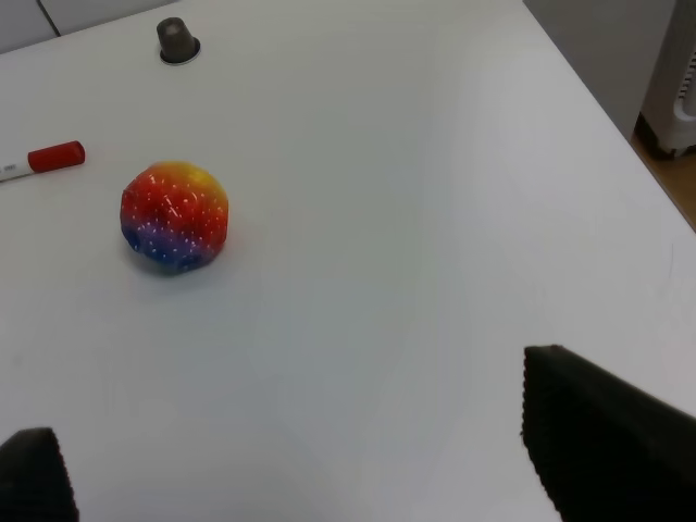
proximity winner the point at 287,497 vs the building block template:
Not in view.
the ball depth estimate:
38.7 centimeters.
